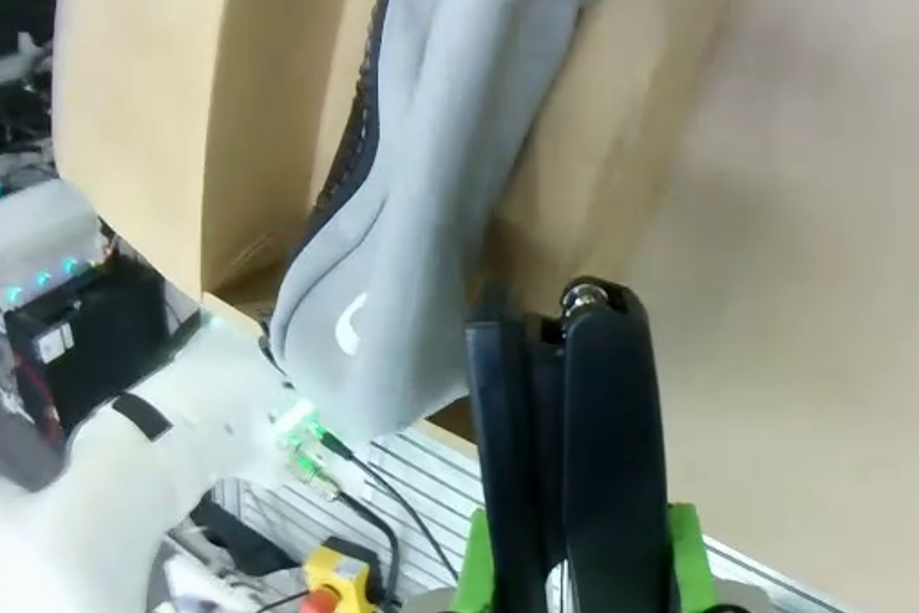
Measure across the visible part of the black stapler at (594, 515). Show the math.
Actual span ≈ 3.4 cm
Edges: (491, 526), (665, 509)
Span in the image = √((665 - 491)² + (526 - 509)²) = 175 px
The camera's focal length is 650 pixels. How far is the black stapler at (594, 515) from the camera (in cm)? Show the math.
Depth = focal length × actual span / span in the image = 650 × 3.4 / 175 = 12.6 cm
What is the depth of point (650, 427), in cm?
11.8
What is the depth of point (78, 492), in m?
0.36
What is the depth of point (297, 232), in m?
0.35
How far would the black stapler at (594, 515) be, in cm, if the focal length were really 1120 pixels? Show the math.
Depth = focal length × actual span / span in the image = 1120 × 3.4 / 175 = 21.8 cm
